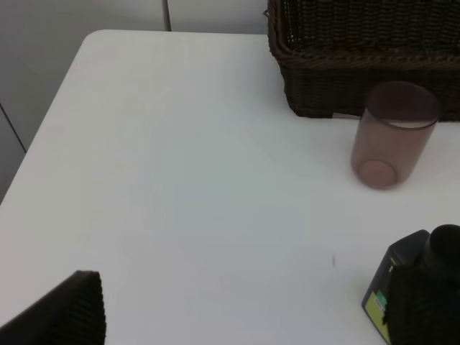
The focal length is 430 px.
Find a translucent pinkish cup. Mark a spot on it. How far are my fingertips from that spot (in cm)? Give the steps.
Where the fingertips would meet: at (245, 281), depth ≈ 12.4 cm
Translucent pinkish cup: at (401, 115), depth ≈ 40.3 cm
Ahead = object depth − fingertip depth = 40.3 − 12.4 = 27.9 cm
Right of the fingertips ≈ 15.0 cm
Down from the fingertips ≈ -8.5 cm
Straight-line distance = √(ahead² + right² + down²) = √(27.9² + 15.0² + (-8.5)²) = 32.8 cm
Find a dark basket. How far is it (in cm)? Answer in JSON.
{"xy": [336, 48], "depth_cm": 60.9}
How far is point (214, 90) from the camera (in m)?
0.565
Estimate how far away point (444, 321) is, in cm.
9.3
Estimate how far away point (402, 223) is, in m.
0.432
